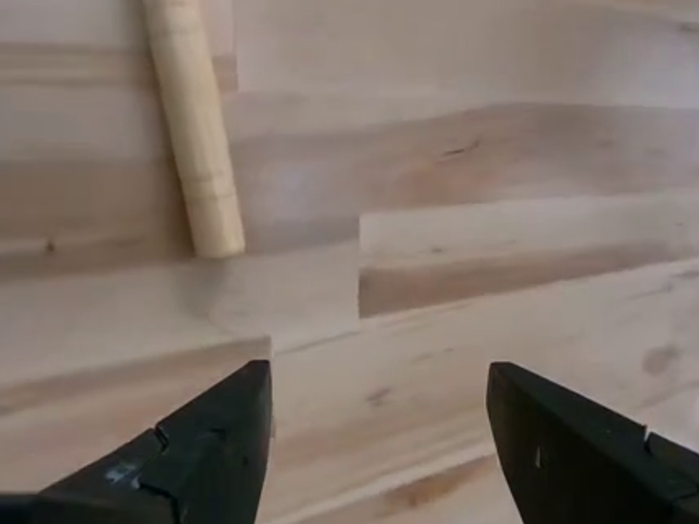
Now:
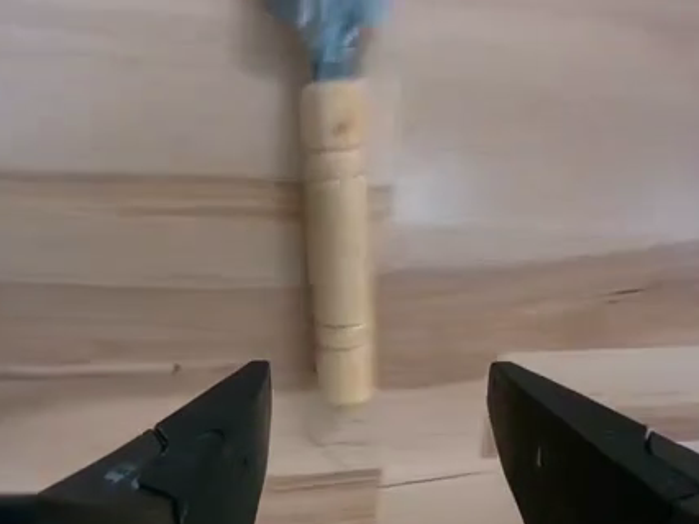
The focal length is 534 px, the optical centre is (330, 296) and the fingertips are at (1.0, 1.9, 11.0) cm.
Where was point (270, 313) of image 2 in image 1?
[136, 184]
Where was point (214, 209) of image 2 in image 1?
[65, 78]
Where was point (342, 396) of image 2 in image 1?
[216, 252]
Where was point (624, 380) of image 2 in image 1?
[470, 233]
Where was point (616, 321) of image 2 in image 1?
[450, 180]
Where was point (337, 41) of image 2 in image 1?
out of view
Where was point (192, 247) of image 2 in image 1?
[48, 117]
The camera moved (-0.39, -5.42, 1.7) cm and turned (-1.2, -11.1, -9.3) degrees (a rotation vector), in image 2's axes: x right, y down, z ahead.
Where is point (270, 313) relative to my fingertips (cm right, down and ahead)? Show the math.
Match in image 1: (136, 184)
Lens distortion: small
With the camera's turn undone = (136, 184) rotated by (1.2, 11.1, 9.3) degrees = (266, 157)
Shift in y = 157 − 313 = -156 px
Pixels from centre = 157 − 296 = -139 px
Depth = (focal length × move down − pixels from centre × move ahead) ÷ shift = (534 × (-5.42) − (-139) × 1.7) ÷ (-156) = (-2894.28 − (-236.3)) ÷ (-156) = -2657.98 ÷ (-156) = 17.0 cm
Right of the camera = (x − centre x) × depth ÷ focal length = (270 − 330) × 17.0 ÷ 534 = -1.9 cm
Down from the camera = (y − centre y) × depth ÷ focal length = (313 − 296) × 17.0 ÷ 534 = 0.5 cm
Offset = (right, down, depth) − fingertips = (-1.9, 0.5, 17.0) − (1.0, 1.9, 11.0) = (-2.9, -1.4, 6.0) cm
Would closing now pinch that exact spot? no
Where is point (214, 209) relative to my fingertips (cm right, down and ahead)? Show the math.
Match in image 1: (65, 78)
Lens distortion: small
With the camera's turn undone = (65, 78) rotated by (1.2, 11.1, 9.3) degrees = (218, 50)
Shift in y = 50 − 209 = -159 px
Pixels from centre = 50 − 296 = -246 px
Depth = (focal length × move down − pixels from centre × move ahead) ÷ shift = (534 × (-5.42) − (-246) × 1.7) ÷ (-159) = (-2894.28 − (-418.2)) ÷ (-159) = -2476.08 ÷ (-159) = 15.6 cm
Right of the camera = (x − centre x) × depth ÷ focal length = (214 − 330) × 15.6 ÷ 534 = -3.4 cm
Down from the camera = (y − centre y) × depth ÷ focal length = (209 − 296) × 15.6 ÷ 534 = -2.5 cm
Offset = (right, down, depth) − fingertips = (-3.4, -2.5, 15.6) − (1.0, 1.9, 11.0) = (-4.4, -4.4, 4.6) cm
Would closing now pinch that exact spot? no
